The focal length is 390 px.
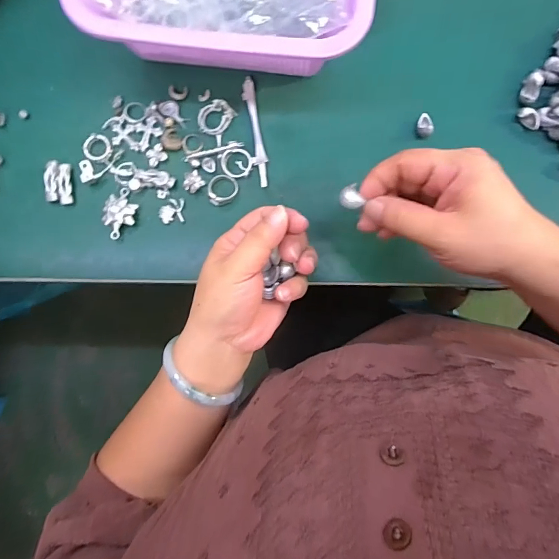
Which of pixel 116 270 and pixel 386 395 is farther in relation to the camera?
pixel 116 270

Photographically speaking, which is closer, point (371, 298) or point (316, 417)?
point (316, 417)

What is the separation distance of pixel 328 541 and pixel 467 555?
59mm

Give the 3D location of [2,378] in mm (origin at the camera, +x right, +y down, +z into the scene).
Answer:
(-690, 246, 943)

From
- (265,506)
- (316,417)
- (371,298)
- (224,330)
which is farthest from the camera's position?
(371,298)

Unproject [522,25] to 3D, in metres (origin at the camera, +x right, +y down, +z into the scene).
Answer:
(0.223, -0.233, 0.358)

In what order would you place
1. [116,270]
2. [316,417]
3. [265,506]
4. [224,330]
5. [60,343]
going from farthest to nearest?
[60,343] → [116,270] → [224,330] → [316,417] → [265,506]

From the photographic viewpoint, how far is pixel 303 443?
21.9 centimetres

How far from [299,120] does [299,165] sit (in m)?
0.041

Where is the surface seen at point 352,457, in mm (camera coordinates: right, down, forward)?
(38, 93, 204)

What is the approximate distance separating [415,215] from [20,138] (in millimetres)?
344

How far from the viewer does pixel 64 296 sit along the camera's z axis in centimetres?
98.1

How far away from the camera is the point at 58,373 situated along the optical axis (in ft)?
3.358

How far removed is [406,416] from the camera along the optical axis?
8.34 inches

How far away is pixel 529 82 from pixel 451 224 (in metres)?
0.210

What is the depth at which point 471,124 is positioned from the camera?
13.60 inches

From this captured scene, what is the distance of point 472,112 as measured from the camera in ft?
1.139

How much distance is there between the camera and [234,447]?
0.241 m

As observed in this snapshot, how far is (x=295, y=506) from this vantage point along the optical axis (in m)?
0.194

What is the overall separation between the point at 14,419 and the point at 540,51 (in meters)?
1.270

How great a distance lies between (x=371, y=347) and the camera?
0.302 meters

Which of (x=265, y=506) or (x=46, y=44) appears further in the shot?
(x=46, y=44)

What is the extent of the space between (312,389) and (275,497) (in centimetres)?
7.3
